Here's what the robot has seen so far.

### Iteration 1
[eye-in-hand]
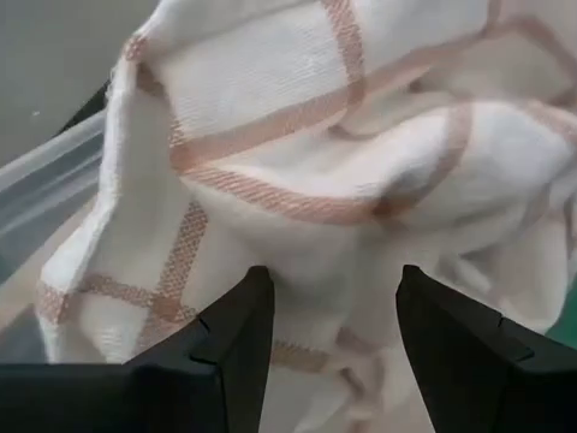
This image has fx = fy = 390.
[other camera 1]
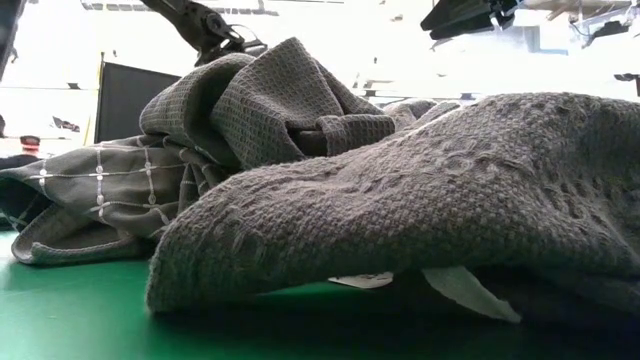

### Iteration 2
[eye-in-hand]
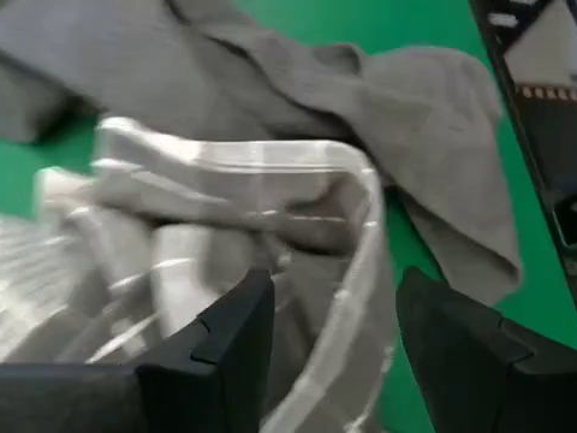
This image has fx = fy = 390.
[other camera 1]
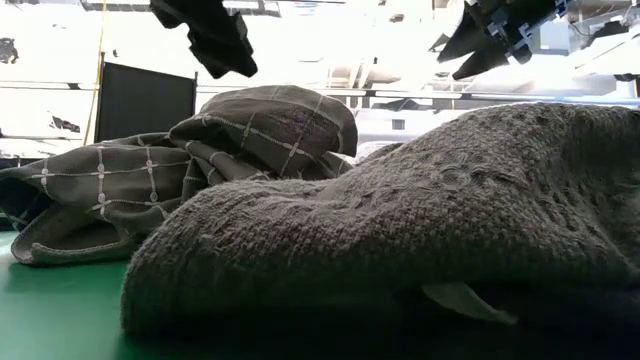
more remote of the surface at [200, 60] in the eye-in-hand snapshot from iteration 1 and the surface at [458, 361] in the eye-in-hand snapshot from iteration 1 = The surface at [200, 60] in the eye-in-hand snapshot from iteration 1.
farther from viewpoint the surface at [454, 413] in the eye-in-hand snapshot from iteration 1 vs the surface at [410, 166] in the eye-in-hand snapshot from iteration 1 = The surface at [410, 166] in the eye-in-hand snapshot from iteration 1.
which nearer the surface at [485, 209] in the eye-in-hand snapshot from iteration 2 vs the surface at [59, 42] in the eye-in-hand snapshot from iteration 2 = The surface at [59, 42] in the eye-in-hand snapshot from iteration 2.
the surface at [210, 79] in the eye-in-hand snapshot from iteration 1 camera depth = 10.3 cm.
